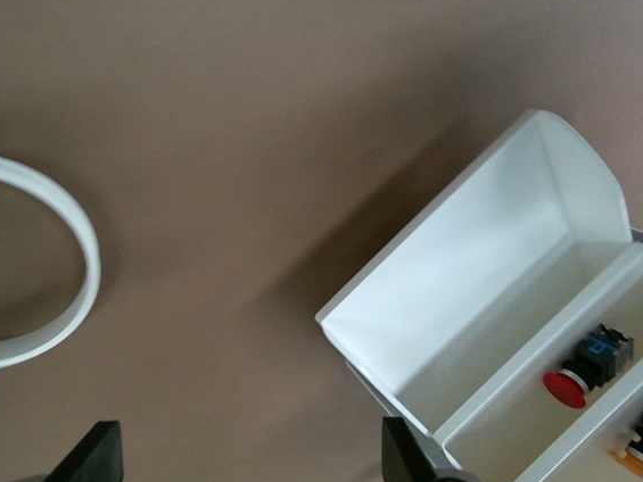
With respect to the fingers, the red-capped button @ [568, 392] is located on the right.
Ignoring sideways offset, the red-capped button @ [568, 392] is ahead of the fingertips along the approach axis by 21.5 cm.
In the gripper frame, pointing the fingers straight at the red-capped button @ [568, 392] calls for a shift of 26.1 cm right and 7.2 cm down.
